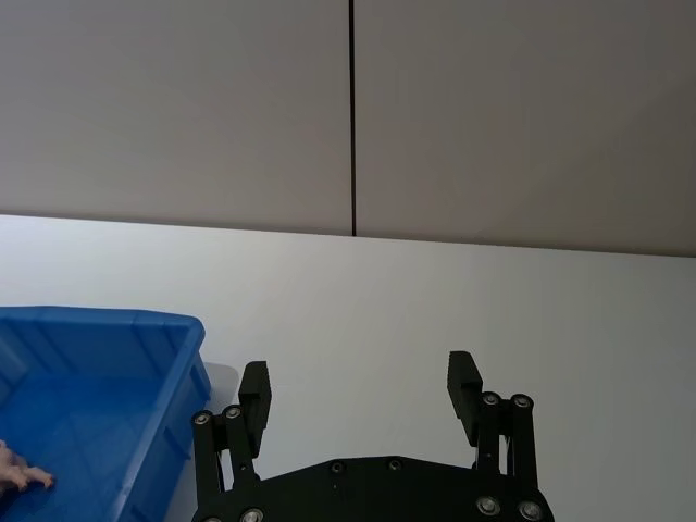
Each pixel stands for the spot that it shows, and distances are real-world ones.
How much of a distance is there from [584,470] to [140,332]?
324mm

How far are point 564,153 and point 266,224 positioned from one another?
1.053 feet

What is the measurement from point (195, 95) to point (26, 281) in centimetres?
26.4

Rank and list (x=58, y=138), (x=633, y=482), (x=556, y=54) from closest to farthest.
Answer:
1. (x=633, y=482)
2. (x=556, y=54)
3. (x=58, y=138)

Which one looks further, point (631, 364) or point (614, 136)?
point (614, 136)

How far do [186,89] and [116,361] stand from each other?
0.843 feet

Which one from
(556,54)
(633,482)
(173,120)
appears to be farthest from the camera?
(173,120)

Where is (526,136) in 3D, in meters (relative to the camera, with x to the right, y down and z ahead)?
(0.166, -0.115, 0.393)

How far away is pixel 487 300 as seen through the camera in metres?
0.41

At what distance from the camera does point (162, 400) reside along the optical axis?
256mm

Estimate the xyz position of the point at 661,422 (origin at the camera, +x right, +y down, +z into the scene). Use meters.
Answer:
(0.231, 0.118, 0.311)

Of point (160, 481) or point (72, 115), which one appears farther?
point (72, 115)

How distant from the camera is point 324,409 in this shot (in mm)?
329

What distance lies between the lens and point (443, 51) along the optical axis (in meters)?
0.36

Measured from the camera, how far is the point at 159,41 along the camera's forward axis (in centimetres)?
38.4

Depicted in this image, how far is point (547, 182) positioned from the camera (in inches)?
16.48

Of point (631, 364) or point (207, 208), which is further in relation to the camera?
point (207, 208)

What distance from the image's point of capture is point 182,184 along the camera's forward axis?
0.48 m

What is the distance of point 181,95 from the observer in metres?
0.41

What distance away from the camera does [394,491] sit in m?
0.11

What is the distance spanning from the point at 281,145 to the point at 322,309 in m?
0.17

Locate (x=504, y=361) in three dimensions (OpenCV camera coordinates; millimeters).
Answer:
(132, 84, 357)

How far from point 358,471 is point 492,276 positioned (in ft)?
1.16
